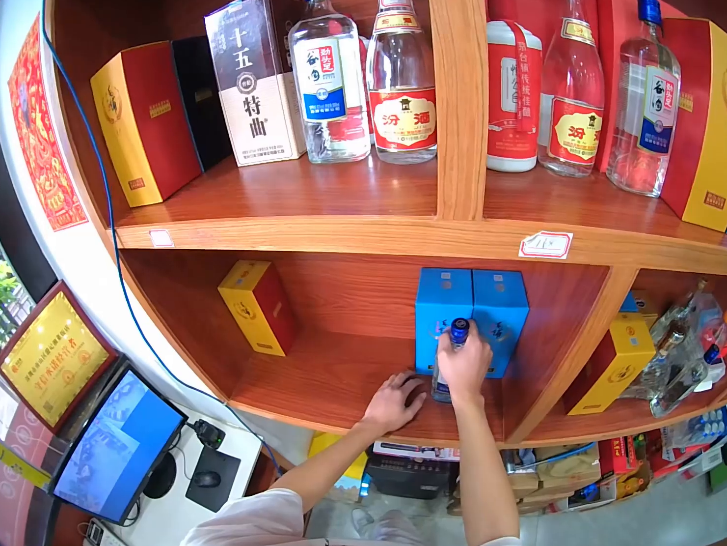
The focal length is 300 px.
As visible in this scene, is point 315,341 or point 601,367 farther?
point 315,341

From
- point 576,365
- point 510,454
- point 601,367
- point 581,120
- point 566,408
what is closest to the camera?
point 581,120

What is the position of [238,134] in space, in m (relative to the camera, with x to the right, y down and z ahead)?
(-0.172, -0.187, 0.358)

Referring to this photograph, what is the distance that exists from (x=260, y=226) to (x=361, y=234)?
94 mm

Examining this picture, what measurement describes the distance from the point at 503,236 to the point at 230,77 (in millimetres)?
370

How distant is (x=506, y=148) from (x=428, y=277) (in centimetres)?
32.2

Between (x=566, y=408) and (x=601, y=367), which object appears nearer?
(x=601, y=367)

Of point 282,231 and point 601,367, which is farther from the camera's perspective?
point 601,367

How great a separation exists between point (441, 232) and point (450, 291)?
12.49 inches

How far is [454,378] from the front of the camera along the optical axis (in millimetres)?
439

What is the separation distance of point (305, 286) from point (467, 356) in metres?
0.41

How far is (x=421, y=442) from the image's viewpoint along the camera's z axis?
1.780 feet

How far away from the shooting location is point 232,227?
26.5 centimetres

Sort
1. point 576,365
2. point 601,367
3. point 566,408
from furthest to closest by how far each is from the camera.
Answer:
point 566,408 > point 601,367 > point 576,365

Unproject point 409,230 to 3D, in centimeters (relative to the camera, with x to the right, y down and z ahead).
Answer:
(3.4, -3.2, 22.4)

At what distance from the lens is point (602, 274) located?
0.701ft

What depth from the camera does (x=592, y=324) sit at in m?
0.24

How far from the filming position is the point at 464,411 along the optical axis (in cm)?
40.7

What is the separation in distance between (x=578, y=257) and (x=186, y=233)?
37.1 centimetres

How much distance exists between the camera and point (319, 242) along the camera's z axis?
0.821 feet

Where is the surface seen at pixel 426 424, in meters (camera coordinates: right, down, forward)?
(0.126, 0.311, 0.559)

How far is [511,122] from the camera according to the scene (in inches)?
9.15

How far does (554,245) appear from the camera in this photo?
7.83 inches
